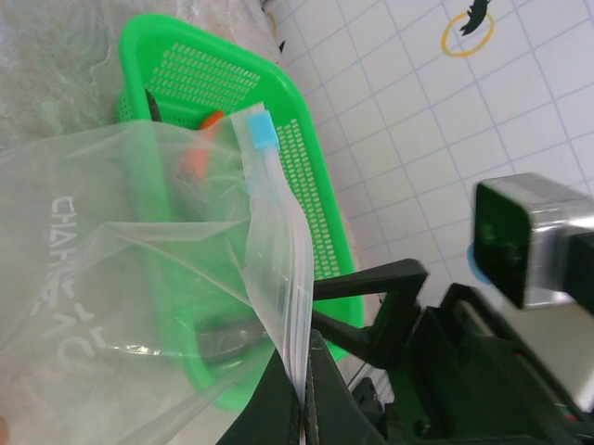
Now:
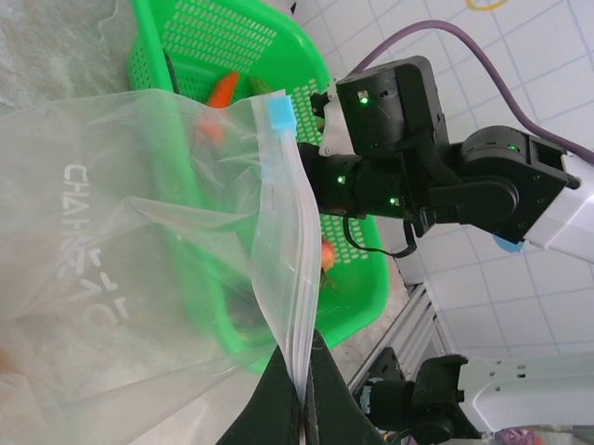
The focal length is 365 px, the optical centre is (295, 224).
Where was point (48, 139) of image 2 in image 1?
[35, 180]
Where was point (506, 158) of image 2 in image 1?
moved
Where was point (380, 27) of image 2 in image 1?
[363, 67]
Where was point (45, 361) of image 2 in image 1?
[19, 397]
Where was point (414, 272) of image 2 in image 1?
hidden
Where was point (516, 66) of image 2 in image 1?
[489, 108]
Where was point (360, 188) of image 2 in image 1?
moved
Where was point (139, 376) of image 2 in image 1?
[112, 411]
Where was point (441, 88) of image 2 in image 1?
[420, 126]
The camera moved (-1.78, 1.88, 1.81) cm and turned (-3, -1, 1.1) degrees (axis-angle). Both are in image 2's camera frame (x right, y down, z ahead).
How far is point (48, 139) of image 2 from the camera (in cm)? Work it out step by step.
Same point in image 1: (35, 180)
Lens distortion: small
Corrected for the turn = (35, 180) rotated by (3, 1, -1.1) degrees = (42, 166)
Disparity in y = 166 - 139 = 27 px
Pixels from centre = 166 - 224 = -58 px
Depth = (focal length × move down - pixels from centre × move ahead) / disparity = (365 × 1.88 - (-58) × 1.81) / 27 = (686.2 - (-104.98)) / 27 = 791.18 / 27 = 29.3 cm
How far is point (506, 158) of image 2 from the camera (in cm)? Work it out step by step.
Same point in image 1: it moved, so can't triangulate
Estimated depth ≈ 23.9 cm
